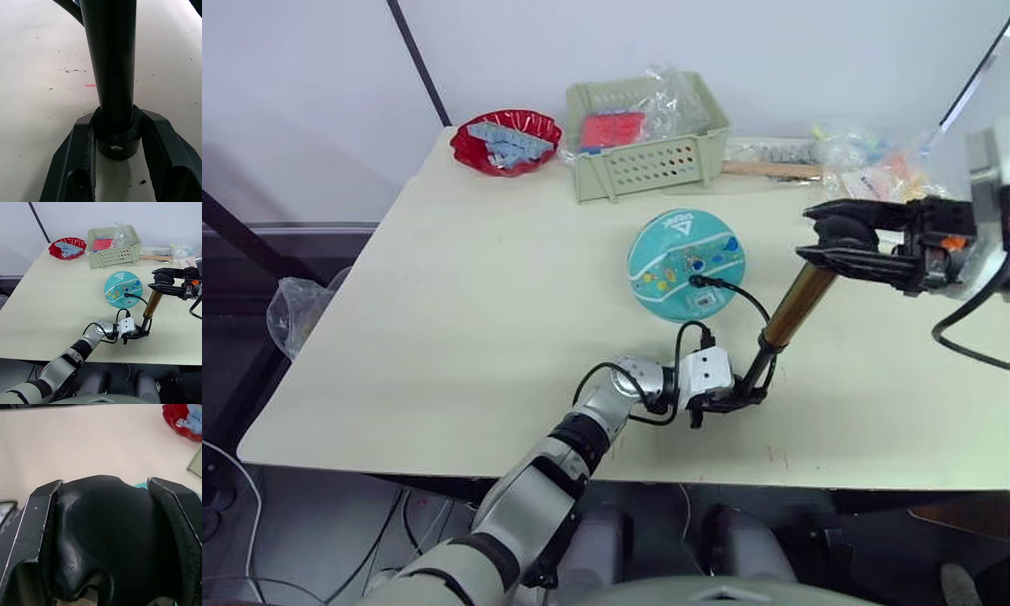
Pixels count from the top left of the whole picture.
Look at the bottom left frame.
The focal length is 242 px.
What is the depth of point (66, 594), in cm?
6.4
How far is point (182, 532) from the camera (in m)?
0.067
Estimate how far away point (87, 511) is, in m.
0.074
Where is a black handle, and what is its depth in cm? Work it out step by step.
Pixel: (107, 541)
Edge pixels: (52, 545), (177, 551)
Apparent size = sqrt((177 - 52)^2 + (551 - 545)^2) = 125 px
Actual size: about 3.7 cm
Distance = focal length * actual size / apparent size = 242 * 3.7 / 125 = 7.2 cm
